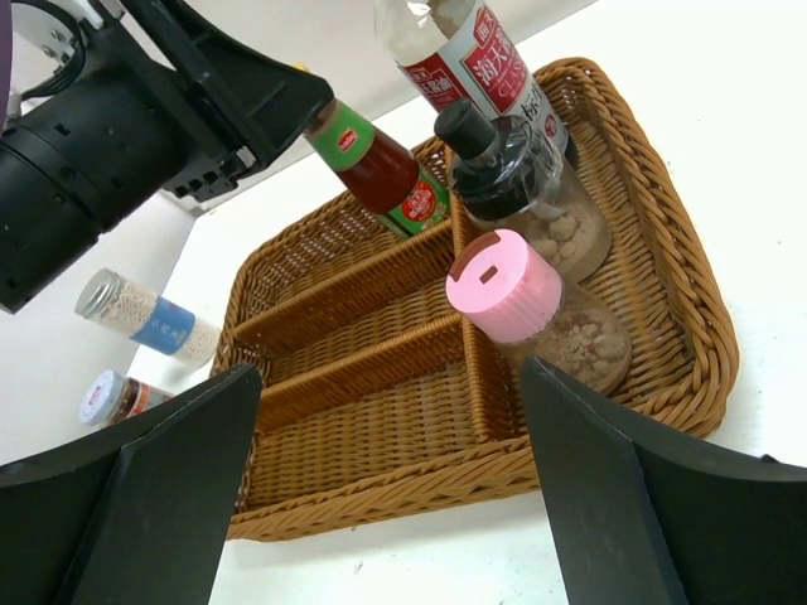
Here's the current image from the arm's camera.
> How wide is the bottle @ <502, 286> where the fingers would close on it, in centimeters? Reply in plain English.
The bottle @ <502, 286> measures 4.9 cm across.
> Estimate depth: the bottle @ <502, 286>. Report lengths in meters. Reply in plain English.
The bottle @ <502, 286> is at a depth of 0.224 m.
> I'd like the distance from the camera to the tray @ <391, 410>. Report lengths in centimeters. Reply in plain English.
The distance between the lens and the tray @ <391, 410> is 37.7 cm.
